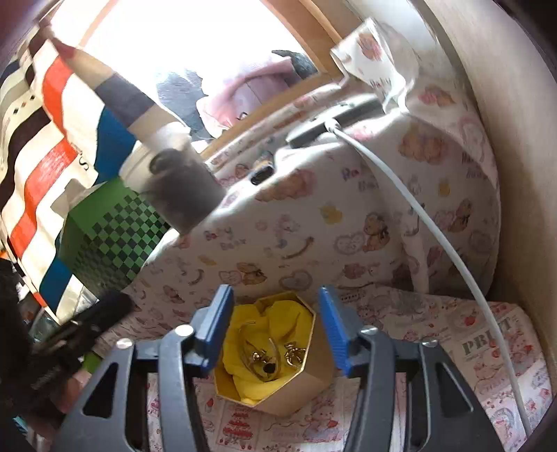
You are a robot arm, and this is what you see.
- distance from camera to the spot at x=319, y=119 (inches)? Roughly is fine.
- That's 7 in.
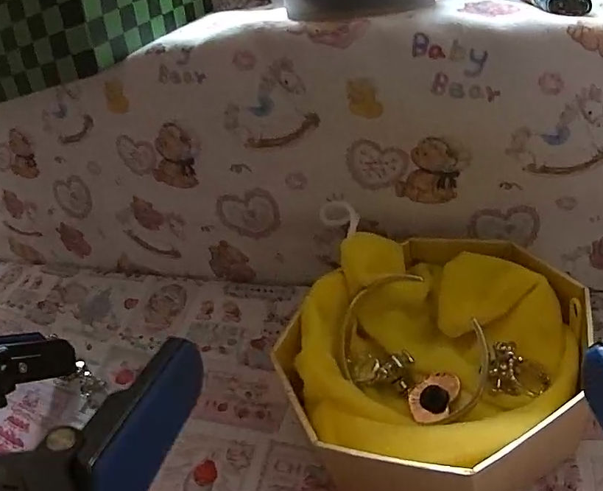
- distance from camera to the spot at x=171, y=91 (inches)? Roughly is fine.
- That's 8 in.
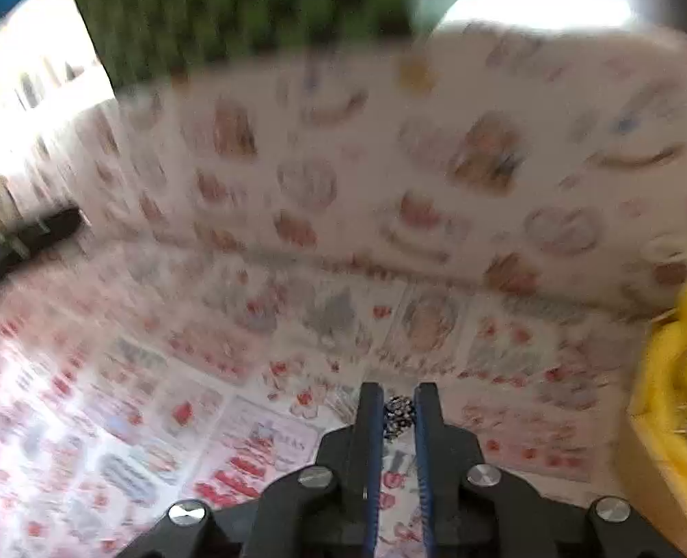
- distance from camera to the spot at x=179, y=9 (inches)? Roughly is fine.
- That's 5 in.
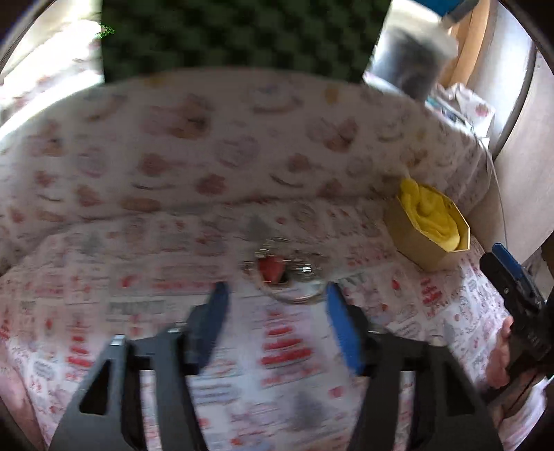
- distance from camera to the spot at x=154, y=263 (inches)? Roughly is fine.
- That's 6 in.
